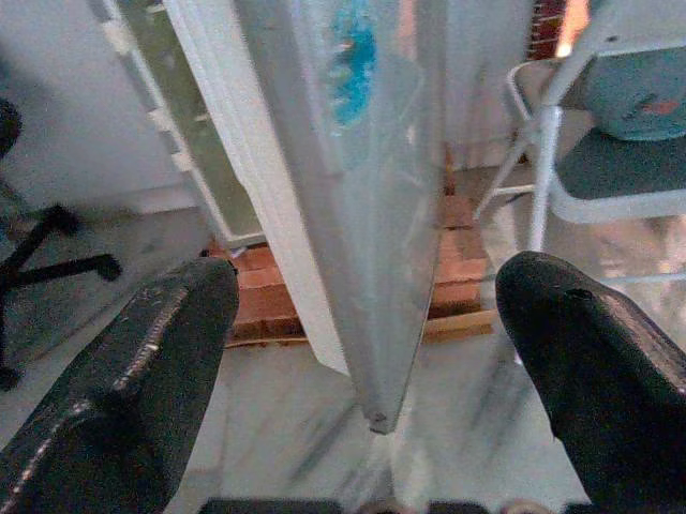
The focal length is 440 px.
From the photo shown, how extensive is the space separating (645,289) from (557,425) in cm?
105.5

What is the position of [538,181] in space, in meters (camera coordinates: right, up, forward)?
(0.279, 0.108, 0.627)

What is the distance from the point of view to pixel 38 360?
1.048m

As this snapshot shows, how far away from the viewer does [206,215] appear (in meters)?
0.806

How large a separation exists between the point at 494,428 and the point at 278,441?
40.8 cm

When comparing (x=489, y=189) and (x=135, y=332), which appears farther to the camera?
(x=489, y=189)

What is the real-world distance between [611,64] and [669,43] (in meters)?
0.059

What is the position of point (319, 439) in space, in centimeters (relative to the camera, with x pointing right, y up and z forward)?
(-4.9, -35.0, 82.9)

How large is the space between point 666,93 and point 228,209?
709 mm

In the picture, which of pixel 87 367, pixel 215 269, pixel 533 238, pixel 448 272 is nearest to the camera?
pixel 87 367

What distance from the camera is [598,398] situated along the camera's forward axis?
0.067 meters

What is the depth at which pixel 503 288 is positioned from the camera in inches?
3.99

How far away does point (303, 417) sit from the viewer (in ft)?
2.821

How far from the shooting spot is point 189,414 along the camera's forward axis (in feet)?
0.246

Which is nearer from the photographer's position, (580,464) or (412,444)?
(580,464)

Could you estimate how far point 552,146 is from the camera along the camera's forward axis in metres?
0.595

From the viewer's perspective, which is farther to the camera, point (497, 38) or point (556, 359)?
point (497, 38)

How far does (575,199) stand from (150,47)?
25.01 inches

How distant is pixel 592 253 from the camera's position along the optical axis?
1.010 meters

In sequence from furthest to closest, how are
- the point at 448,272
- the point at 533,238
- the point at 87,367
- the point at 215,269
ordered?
the point at 448,272
the point at 533,238
the point at 215,269
the point at 87,367

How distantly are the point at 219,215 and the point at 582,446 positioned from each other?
797 mm

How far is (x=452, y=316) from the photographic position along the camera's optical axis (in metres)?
0.898

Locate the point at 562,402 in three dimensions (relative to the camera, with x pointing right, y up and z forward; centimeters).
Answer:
(3.8, -2.6, 7.7)
